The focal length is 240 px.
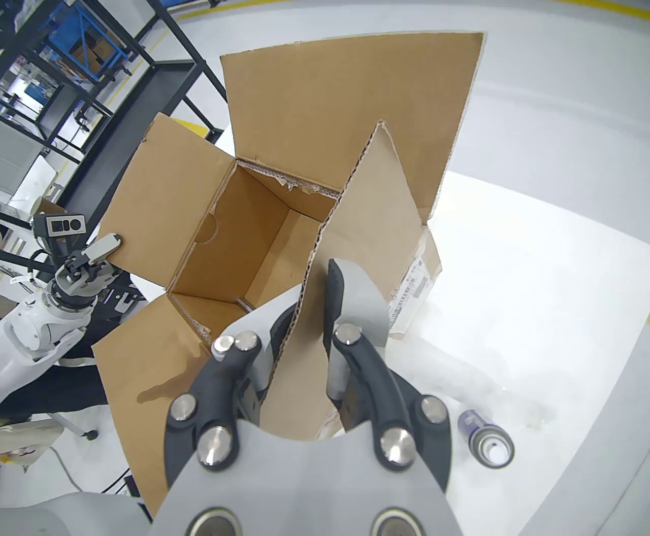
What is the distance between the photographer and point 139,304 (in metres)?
1.694

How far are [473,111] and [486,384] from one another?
1.335 m

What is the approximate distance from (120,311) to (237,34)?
2.605 metres

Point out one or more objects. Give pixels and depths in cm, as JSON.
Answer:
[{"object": "can", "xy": [484, 443], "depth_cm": 25.1}]

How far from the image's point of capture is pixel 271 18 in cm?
201.3

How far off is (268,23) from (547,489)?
3.109 m

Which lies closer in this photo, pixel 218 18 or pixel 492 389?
pixel 492 389

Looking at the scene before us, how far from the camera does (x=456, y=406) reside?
349 millimetres

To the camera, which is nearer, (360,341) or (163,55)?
(360,341)

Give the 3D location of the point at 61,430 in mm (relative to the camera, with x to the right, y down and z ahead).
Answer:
(-1748, 1068, 1559)

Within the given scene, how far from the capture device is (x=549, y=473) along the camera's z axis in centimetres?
28.9

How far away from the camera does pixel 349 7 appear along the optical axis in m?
1.681

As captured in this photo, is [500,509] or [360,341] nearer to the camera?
[360,341]

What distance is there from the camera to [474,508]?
307mm

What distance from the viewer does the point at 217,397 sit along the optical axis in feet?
0.225

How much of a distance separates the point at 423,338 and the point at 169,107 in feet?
3.181

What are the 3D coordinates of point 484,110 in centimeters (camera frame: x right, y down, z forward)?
(81.1, -78.6, 111.3)

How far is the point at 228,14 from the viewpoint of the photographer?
7.716 feet
